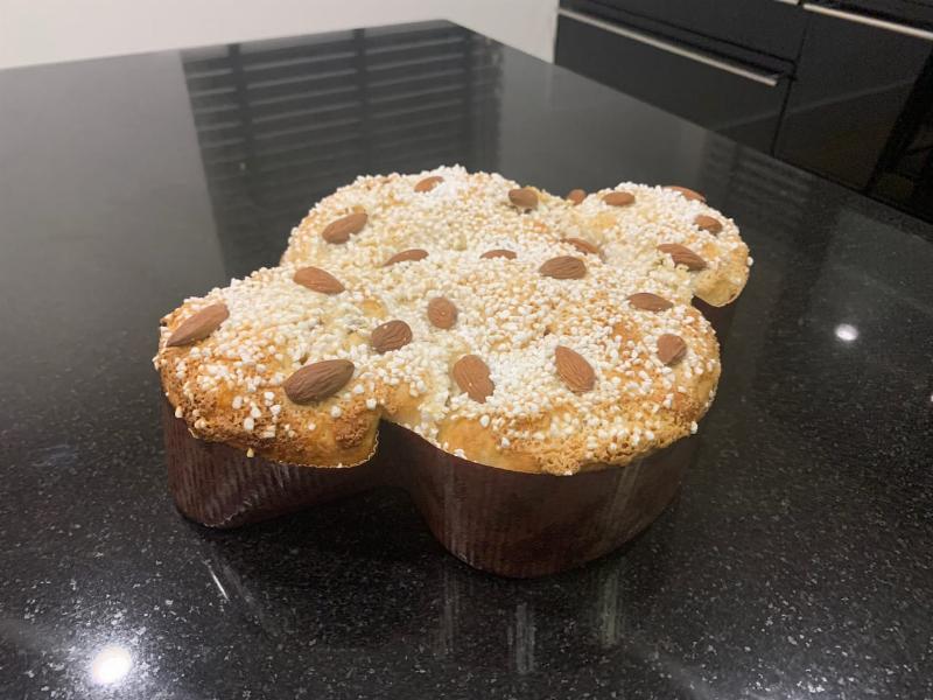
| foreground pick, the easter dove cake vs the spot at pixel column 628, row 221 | The easter dove cake. |
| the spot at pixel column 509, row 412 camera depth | 37.6 cm. |
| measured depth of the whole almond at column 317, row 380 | 38.3 cm. |
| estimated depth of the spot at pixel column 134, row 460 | 43.8 cm. |
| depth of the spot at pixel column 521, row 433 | 37.2 cm. |
